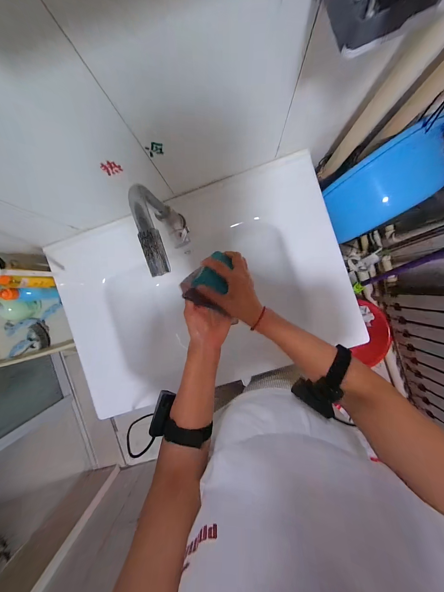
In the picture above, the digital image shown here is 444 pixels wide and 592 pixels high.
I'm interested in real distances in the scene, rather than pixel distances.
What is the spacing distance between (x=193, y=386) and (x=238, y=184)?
50.3cm

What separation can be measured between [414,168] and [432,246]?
1.512 ft

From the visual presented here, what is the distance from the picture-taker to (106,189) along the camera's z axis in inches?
19.21

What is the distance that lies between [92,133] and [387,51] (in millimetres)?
488

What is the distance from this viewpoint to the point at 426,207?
0.76 m

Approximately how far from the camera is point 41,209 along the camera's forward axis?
1.368 feet

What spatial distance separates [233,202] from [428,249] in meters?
0.79

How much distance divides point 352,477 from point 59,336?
30.97 inches

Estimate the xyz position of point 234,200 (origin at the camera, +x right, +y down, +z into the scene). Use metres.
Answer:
(0.034, -0.263, 0.568)

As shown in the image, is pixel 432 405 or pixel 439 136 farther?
pixel 432 405

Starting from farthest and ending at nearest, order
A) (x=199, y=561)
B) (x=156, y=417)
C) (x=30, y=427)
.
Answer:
1. (x=30, y=427)
2. (x=156, y=417)
3. (x=199, y=561)

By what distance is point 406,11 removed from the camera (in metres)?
0.17

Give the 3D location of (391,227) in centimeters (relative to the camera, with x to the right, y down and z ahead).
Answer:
(77.3, -31.3, 93.6)

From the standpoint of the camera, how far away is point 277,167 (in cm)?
51.2

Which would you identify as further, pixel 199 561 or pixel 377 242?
pixel 377 242

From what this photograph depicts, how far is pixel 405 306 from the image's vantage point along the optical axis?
92.8cm

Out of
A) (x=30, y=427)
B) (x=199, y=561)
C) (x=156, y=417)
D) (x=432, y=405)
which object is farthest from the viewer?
(x=30, y=427)

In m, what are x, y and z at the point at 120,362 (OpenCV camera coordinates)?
(-0.272, 0.178, 0.550)

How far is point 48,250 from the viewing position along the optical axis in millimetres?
516

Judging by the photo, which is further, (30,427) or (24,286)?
(30,427)

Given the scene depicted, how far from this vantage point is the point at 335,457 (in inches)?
9.61

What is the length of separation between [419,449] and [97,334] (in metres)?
0.63

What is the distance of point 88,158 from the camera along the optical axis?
0.41 m
